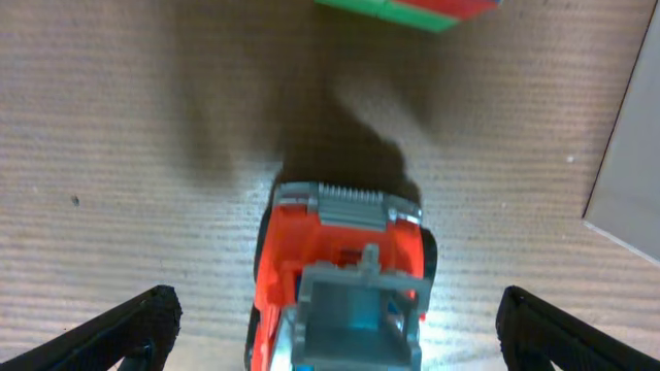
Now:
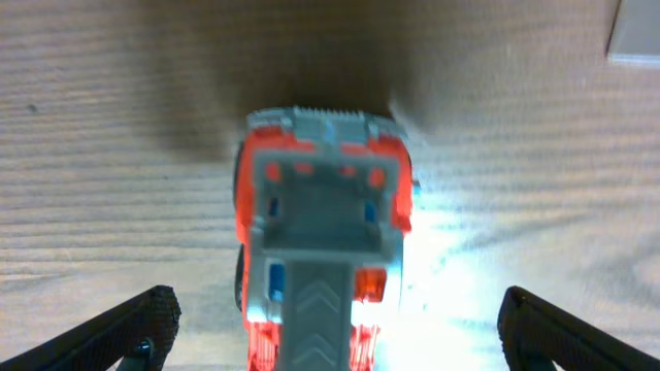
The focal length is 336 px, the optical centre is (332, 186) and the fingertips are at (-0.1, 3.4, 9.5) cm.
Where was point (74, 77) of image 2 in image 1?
[120, 180]
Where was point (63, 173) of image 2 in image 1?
[89, 257]
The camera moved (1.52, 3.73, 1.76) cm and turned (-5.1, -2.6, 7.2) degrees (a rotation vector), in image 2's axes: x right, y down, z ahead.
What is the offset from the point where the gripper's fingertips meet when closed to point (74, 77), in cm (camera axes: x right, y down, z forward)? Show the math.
Same point in image 1: (120, 180)
Lens distortion: small
Without the rotation = (120, 180) rotated by (5.1, 2.6, -7.2) degrees = (139, 176)
Parallax in y = 176 − 77 = 99 px
Pixels from centre = 176 − 186 = -10 px
Depth = (focal length × move down − pixels from centre × move ahead) ÷ parallax = (336 × 3.73 − (-10) × 1.76) ÷ 99 = (1253.28 − (-17.6)) ÷ 99 = 1270.88 ÷ 99 = 12.8 cm
Right of the camera ≈ -10.0 cm
Down from the camera ≈ -4.2 cm
Offset = (right, down, depth) − fingertips = (-10.0, -4.2, 12.8) − (-0.1, 3.4, 9.5) = (-9.9, -7.6, 3.3) cm
Between the fingers? no
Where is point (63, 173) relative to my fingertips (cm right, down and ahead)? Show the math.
Same point in image 1: (89, 257)
Lens distortion: small
Without the rotation = (89, 257) rotated by (5.1, 2.6, -7.2) degrees = (124, 252)
Parallax in y = 252 − 173 = 79 px
Pixels from centre = 252 − 186 = 66 px
Depth = (focal length × move down − pixels from centre × move ahead) ÷ parallax = (336 × 3.73 − 66 × 1.76) ÷ 79 = (1253.28 − 116.16) ÷ 79 = 1137.12 ÷ 79 = 14.4 cm
Right of the camera ≈ -11.7 cm
Down from the camera ≈ -0.6 cm
Offset = (right, down, depth) − fingertips = (-11.7, -0.6, 14.4) − (-0.1, 3.4, 9.5) = (-11.6, -4.0, 4.9) cm
Between the fingers? no
